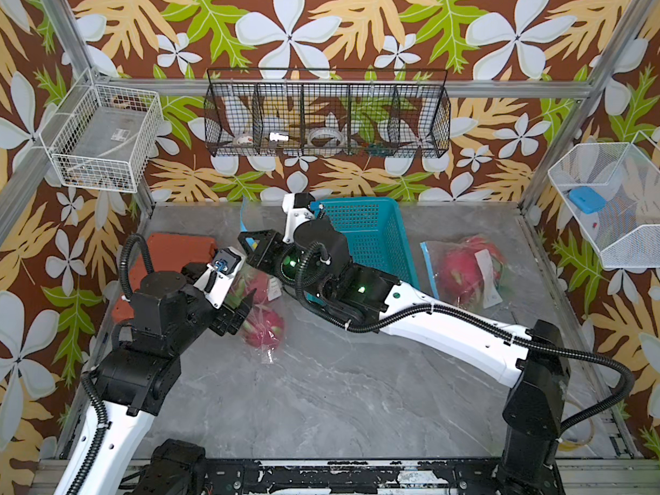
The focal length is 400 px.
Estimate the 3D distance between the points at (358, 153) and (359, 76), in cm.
17.9
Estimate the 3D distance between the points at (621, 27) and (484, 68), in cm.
27.3
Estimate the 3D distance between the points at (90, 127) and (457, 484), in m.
1.072
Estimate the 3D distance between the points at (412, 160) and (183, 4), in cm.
68.6
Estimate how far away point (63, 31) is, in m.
0.830
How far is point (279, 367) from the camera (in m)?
0.907
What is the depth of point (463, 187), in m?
1.219
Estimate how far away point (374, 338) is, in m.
0.956
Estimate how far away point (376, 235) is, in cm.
114.7
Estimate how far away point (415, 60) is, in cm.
90.8
